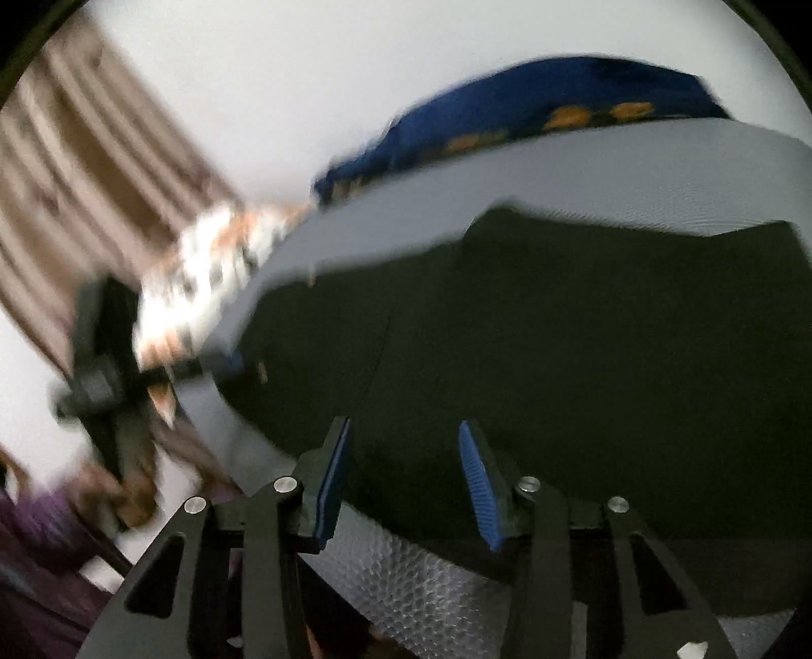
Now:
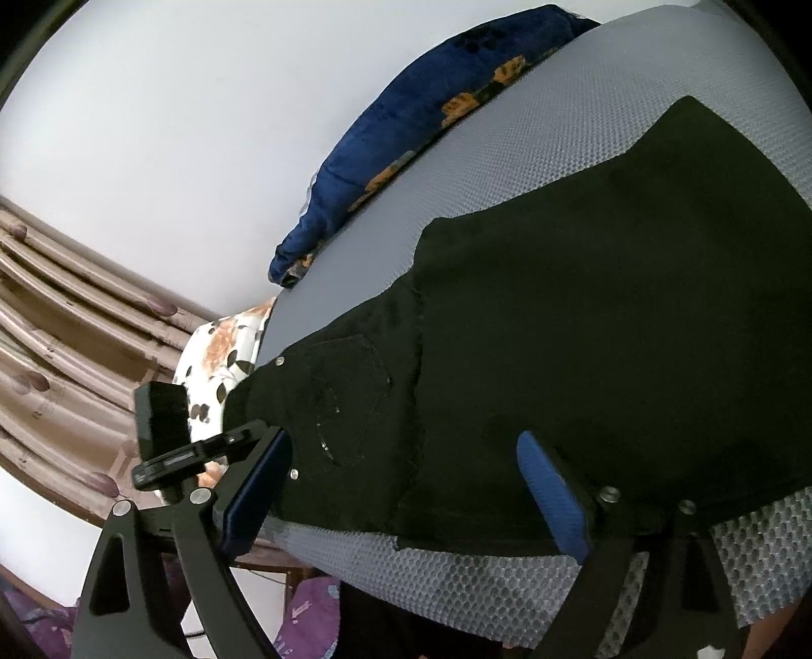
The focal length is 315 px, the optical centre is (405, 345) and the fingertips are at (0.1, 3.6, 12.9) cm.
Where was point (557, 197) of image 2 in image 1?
[629, 243]
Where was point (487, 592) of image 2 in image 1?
[402, 584]
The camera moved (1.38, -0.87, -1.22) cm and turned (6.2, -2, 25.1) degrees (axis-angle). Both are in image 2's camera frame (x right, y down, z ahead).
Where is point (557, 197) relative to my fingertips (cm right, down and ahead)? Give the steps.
Match in image 1: (629, 243)
Lens distortion: too large to triangulate
Depth ≈ 17.5 cm
Right of the camera ≈ 10.1 cm
Down from the camera ≈ -9.8 cm
From the fingertips = (right, down, depth) - fingertips = (10.1, -9.8, 17.5) - (0.1, 3.6, 12.9) = (10.0, -13.4, 4.6) cm
If I closed now, would that point be between the fingertips? no
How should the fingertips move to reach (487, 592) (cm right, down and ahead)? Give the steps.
Match in image 1: (402, 584)
Lens distortion: significant, but it mostly cancels in the depth
With the camera's turn undone = (402, 584) rotated by (-6.2, 2, -25.1) degrees = (533, 617)
Shift in x = 533 - 487 = 46 px
Pixels from centre = 533 - 405 = 128 px
Depth = (focal length · move right - pixels from centre · move ahead) / shift = (315 · 1.38 - 128 · (-1.22)) / 46 = (434.7 - (-156.16)) / 46 = 590.86 / 46 = 12.8 cm
Right of the camera ≈ 4.5 cm
Down from the camera ≈ 13.5 cm
From the fingertips = (right, down, depth) - fingertips = (4.5, 13.5, 12.8) - (0.1, 3.6, 12.9) = (4.4, 9.9, -0.1) cm
If I closed now, would that point be between the fingertips? no
